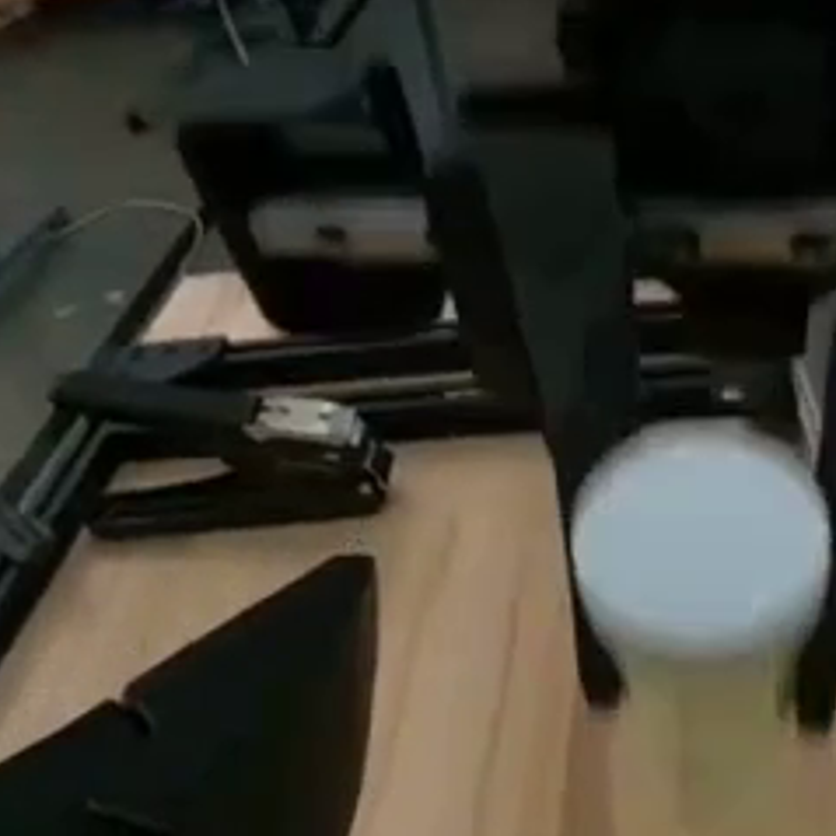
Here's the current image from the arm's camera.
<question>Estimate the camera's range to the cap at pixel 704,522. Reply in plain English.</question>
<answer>The camera is 4.4 inches from the cap at pixel 704,522.</answer>
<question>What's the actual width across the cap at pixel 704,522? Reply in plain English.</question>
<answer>Probably around 1.0 inches.</answer>
